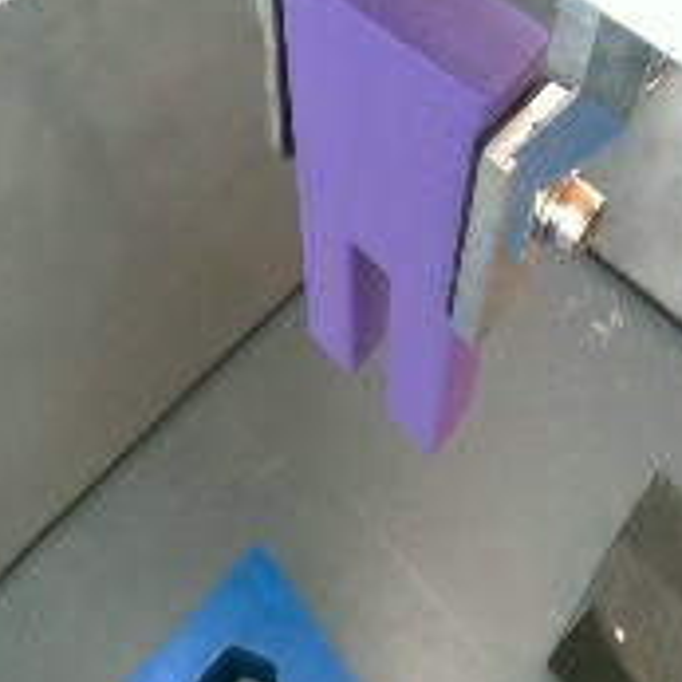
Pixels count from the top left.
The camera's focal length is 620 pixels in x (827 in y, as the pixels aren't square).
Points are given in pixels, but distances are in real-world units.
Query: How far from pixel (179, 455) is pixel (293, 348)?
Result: 3.8 inches.
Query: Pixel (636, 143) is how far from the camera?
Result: 18.4 inches.
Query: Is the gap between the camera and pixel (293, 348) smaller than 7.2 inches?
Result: No.
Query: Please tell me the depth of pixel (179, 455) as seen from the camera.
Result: 15.9 inches.
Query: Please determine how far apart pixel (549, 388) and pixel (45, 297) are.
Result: 13.1 inches.
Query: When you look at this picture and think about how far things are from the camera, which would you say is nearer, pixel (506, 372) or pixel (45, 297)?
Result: Pixel (45, 297).
